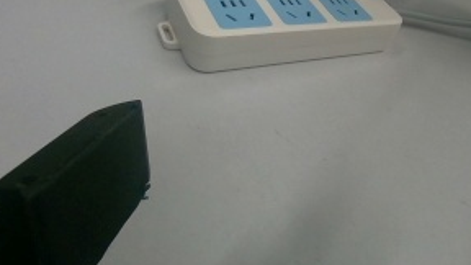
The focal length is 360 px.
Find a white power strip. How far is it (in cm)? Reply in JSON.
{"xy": [252, 20], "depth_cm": 21.4}
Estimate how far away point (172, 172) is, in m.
0.161
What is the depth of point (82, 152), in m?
0.066
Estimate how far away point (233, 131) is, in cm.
18.7
